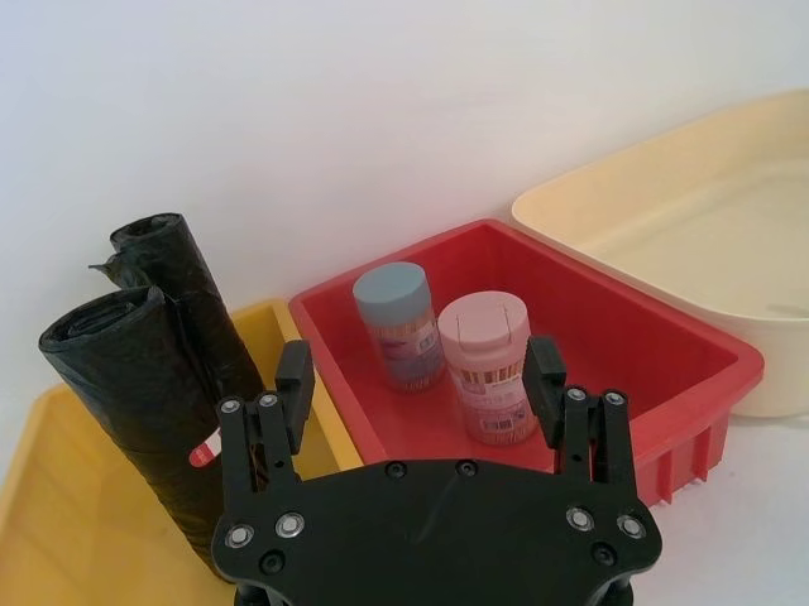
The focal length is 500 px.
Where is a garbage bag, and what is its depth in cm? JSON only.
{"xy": [119, 347], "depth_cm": 18.5}
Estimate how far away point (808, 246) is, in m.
0.423
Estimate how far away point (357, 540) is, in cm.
10.0
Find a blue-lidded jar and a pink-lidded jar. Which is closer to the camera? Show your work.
Blue-lidded jar: pixel (395, 299), depth ≈ 31.9 cm
Pink-lidded jar: pixel (484, 328), depth ≈ 27.2 cm
Comparison: 27.2 < 31.9
Answer: pink-lidded jar
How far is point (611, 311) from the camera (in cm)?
30.8
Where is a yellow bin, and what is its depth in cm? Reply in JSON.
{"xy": [89, 537], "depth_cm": 30.9}
